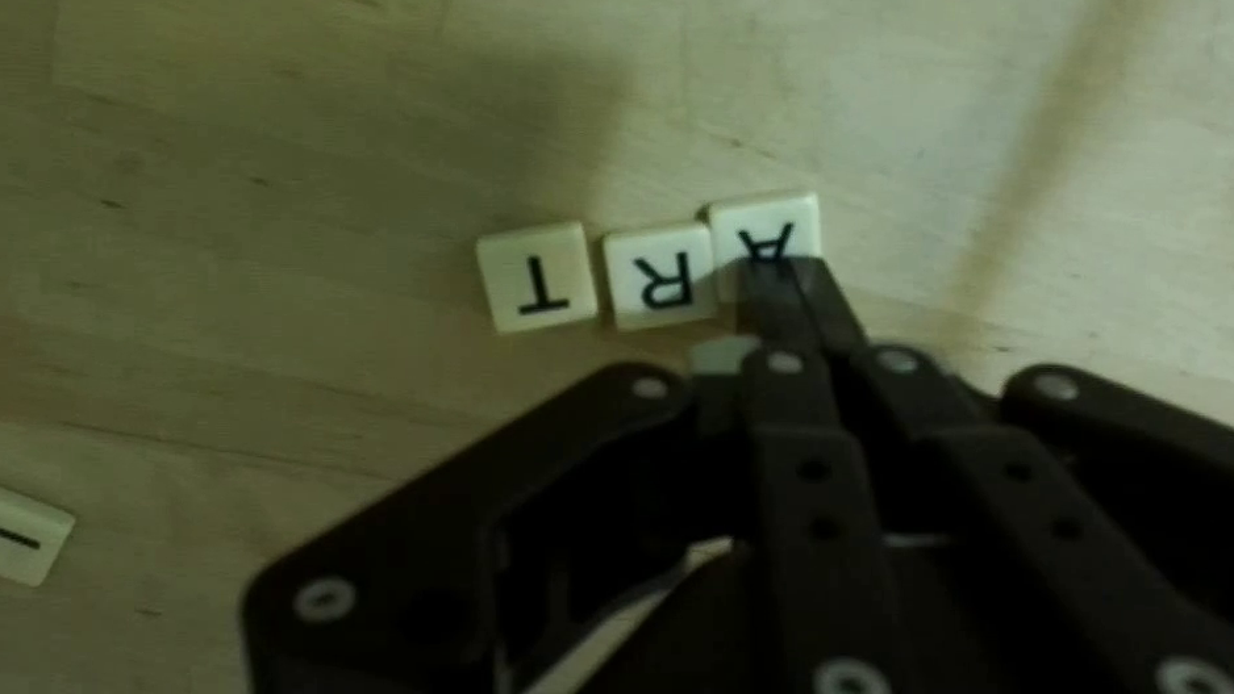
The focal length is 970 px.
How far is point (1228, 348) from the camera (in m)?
0.19
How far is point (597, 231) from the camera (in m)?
0.17
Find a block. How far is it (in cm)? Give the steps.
Pixel: (766, 216)
Edges: (715, 253), (820, 237)
Size in the image = √((820 - 715)² + (253 - 237)²) = 106 px
Actual size ≈ 1.9 cm
Depth = focal length × actual size / size in the image = 970 × 1.9 / 106 = 17.4 cm
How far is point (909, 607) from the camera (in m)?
0.09
